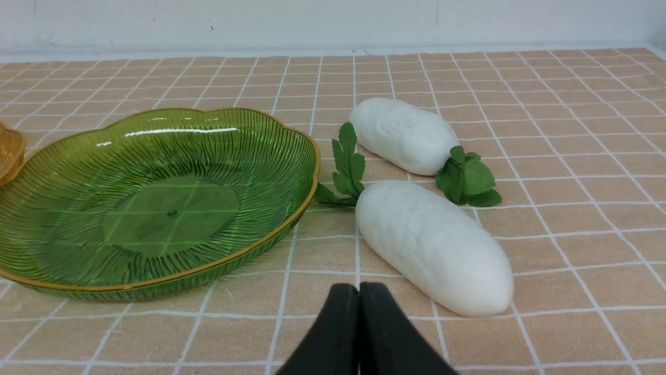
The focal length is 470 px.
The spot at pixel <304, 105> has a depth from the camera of 56.3cm.
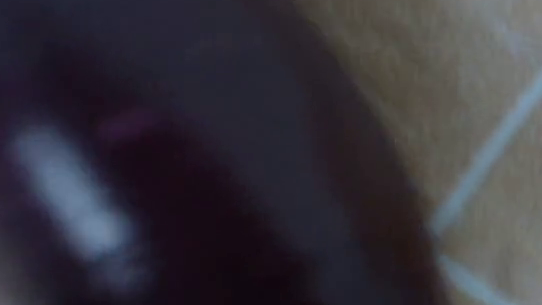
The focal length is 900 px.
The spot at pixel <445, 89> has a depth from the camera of 12.6cm.
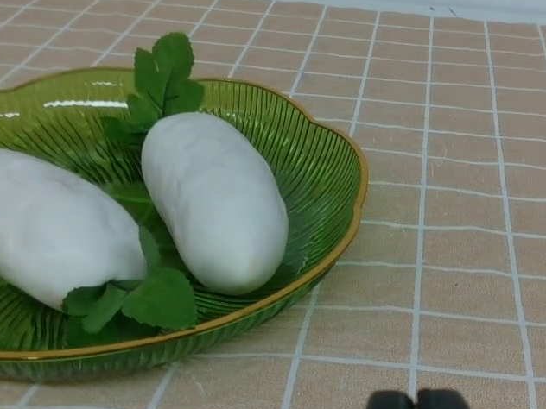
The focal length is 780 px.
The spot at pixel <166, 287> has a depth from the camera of 29.4cm.
